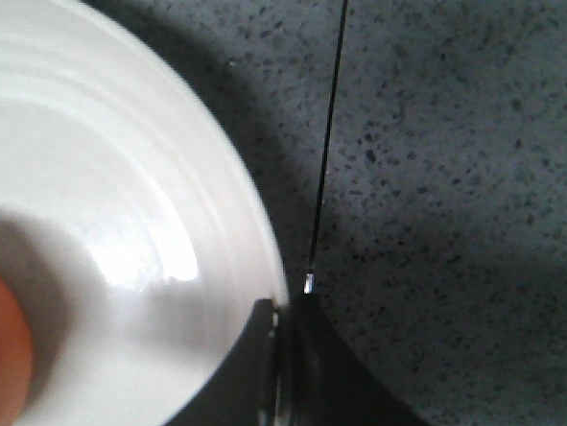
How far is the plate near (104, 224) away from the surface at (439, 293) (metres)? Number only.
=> 0.103
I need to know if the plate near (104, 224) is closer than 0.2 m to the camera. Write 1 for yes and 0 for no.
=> 1
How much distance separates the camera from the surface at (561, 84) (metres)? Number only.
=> 0.137
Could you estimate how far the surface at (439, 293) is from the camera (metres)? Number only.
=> 0.145
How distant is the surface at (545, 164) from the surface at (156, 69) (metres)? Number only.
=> 0.115
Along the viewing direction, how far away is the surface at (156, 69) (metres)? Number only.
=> 0.129
